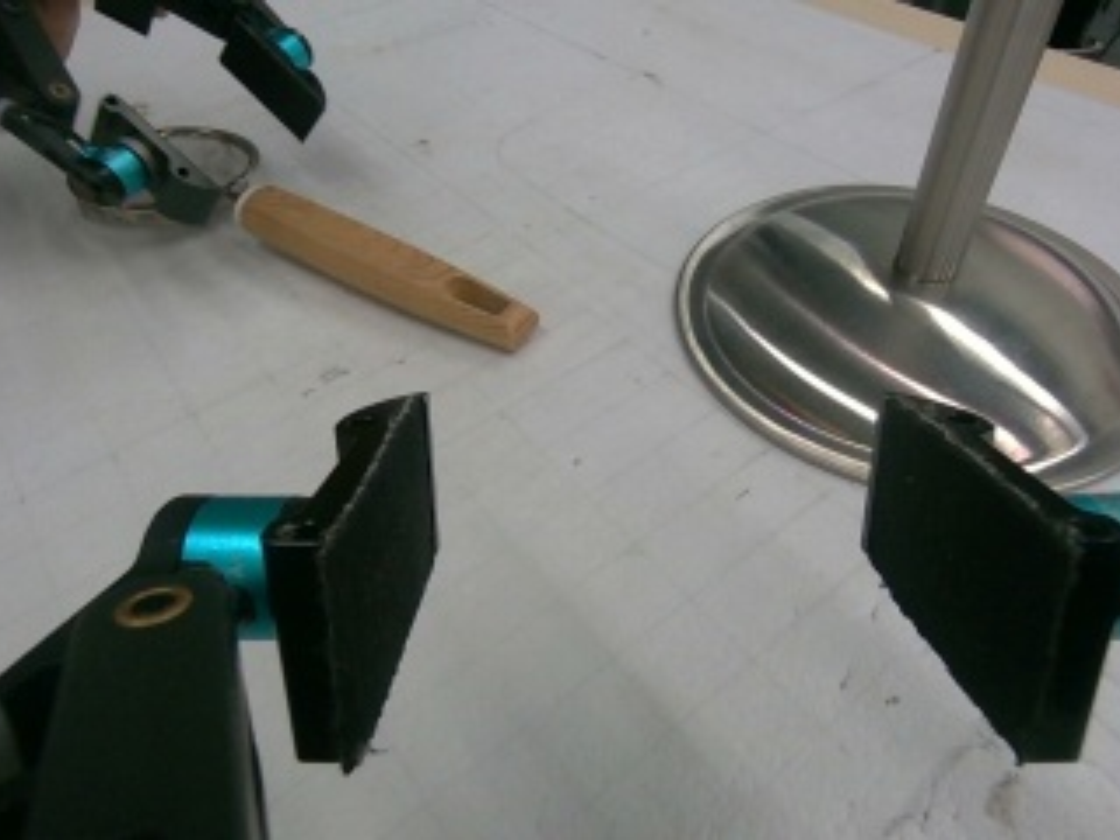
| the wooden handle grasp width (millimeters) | 20 |
